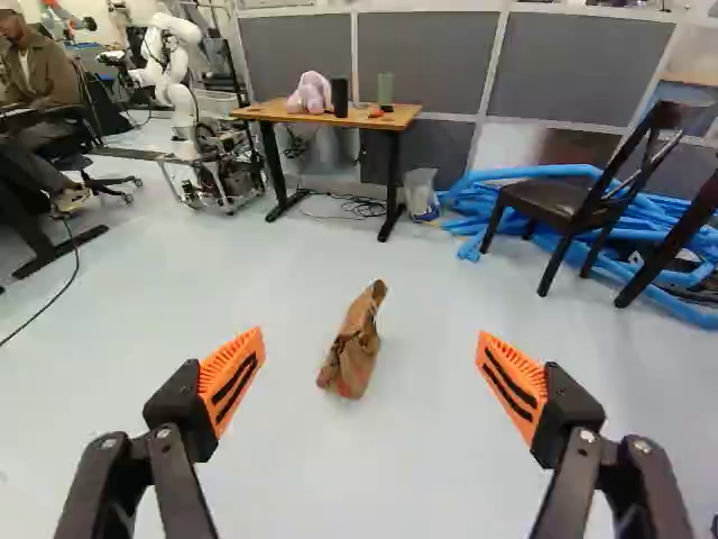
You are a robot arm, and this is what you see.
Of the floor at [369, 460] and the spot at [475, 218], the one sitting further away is the spot at [475, 218].
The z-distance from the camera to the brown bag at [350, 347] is 89.0 cm.
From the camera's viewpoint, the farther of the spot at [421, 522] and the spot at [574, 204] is the spot at [574, 204].
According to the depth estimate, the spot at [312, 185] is 234.7 cm from the camera.
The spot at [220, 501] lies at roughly 77.6 cm from the camera.
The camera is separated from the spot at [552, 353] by 117.2 cm.
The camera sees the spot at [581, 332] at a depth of 125.9 cm.
